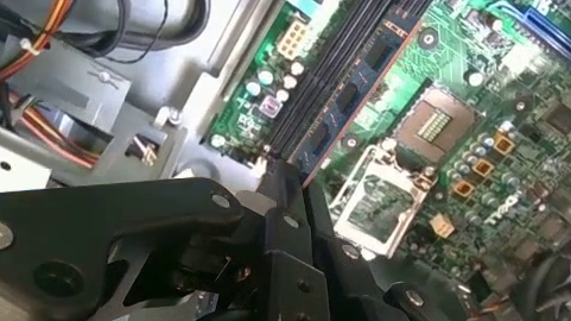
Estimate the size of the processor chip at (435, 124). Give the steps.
Actual span ~ 4.0 cm
Endpoints: (415, 152), (455, 99)
Span in pixels = sqrt((455 - 415)**2 + (152 - 99)**2) = 66 px
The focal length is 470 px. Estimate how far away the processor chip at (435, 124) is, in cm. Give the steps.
Distance from the camera = focal length * actual span / span in pixels = 470 * 4.0 / 66 = 28.5 cm
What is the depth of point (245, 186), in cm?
32.7
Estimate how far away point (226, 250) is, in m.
0.108
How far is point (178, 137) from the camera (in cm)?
28.2
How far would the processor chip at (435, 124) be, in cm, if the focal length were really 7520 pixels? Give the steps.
Distance from the camera = focal length * actual span / span in pixels = 7520 * 4.0 / 66 = 455.8 cm
